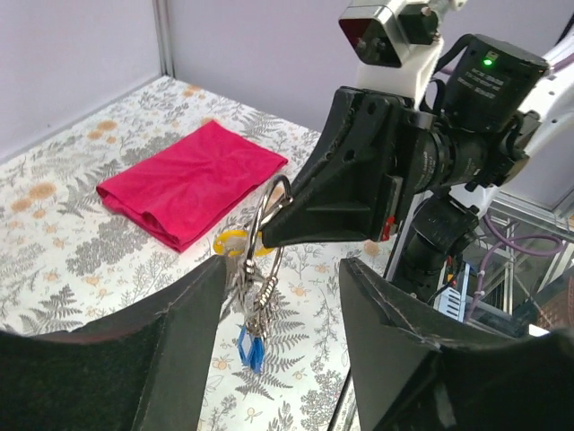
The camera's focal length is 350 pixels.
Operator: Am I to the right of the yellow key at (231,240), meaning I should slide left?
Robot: Yes
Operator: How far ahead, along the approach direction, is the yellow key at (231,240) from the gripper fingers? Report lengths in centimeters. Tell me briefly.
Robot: The approach-axis offset between the TCP and the yellow key at (231,240) is 5 centimeters.
